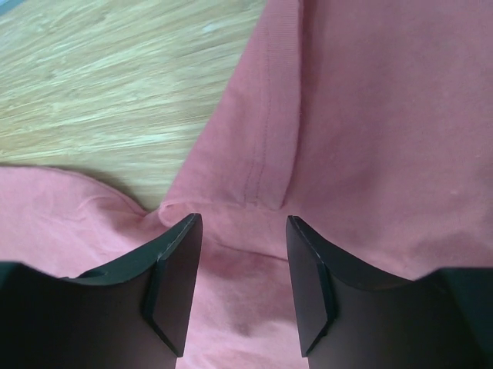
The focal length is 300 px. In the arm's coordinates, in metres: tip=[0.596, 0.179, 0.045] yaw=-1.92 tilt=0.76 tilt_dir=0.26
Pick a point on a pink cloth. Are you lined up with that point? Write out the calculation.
Pink cloth: at (350, 124)
Going straight down, the gripper lands at: (258, 209)
Offset right in the image ~ 0.043 m
Offset up in the image ~ 0.048 m
Image right, in the arm's axes = (cos(yaw), sin(yaw)) = (cos(-1.92), sin(-1.92)) = (-0.342, -0.940)
Image up, in the arm's axes = (-sin(yaw), cos(yaw)) = (0.940, -0.342)
Move = offset right * image right + offset up * image up = 0.043 * (-0.342, -0.940) + 0.048 * (0.940, -0.342) = (0.030, -0.057) m
New position = tip + move = (0.596, 0.179) + (0.030, -0.057) = (0.626, 0.122) m
Length of the move = sqrt(0.030**2 + (-0.057)**2) = 0.064 m
Lined up (within 0.02 m)? 0.064 >= 0.02, so no
